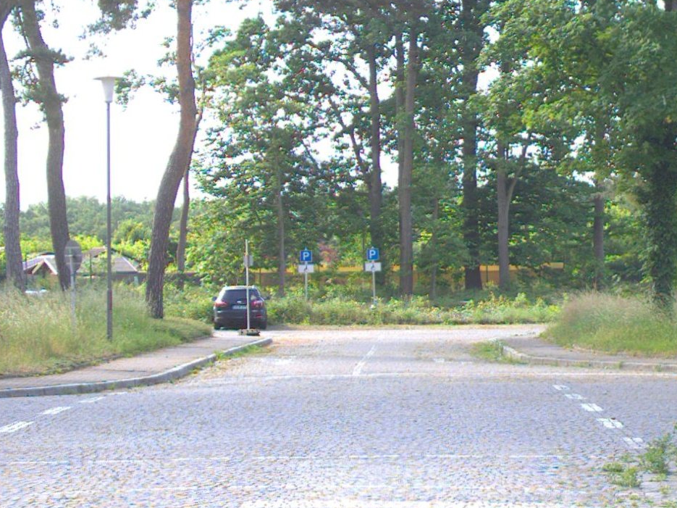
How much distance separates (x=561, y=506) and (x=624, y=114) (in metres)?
32.4

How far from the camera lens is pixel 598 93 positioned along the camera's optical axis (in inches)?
2012

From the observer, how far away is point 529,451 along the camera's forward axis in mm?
21600

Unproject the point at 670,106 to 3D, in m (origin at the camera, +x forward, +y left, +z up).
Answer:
(47.03, -6.31, 2.78)

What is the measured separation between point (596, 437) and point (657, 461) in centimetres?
286

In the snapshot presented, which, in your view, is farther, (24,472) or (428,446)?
(428,446)

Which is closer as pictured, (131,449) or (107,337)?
(131,449)

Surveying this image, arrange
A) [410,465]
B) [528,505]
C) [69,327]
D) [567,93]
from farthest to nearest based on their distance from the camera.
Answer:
[567,93] → [69,327] → [410,465] → [528,505]

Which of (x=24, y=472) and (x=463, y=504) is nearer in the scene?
(x=463, y=504)

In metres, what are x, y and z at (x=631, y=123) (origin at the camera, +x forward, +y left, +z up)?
(48.40, -5.71, 2.53)

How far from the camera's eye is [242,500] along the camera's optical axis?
16902mm

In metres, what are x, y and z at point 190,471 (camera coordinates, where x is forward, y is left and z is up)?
(19.77, 1.18, -1.72)

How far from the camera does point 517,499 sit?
17.1 metres

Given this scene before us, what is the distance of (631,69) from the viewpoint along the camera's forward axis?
4718cm

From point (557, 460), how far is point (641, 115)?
29.9 m

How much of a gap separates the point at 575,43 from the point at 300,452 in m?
26.4

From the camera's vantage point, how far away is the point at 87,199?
7289cm

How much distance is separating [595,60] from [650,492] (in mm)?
32578

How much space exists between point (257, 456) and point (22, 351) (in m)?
21.4

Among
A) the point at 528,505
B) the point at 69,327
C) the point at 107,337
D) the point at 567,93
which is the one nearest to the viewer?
the point at 528,505

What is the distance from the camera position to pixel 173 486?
60.1ft

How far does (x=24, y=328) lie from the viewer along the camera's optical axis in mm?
44125

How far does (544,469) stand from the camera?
64.2 ft
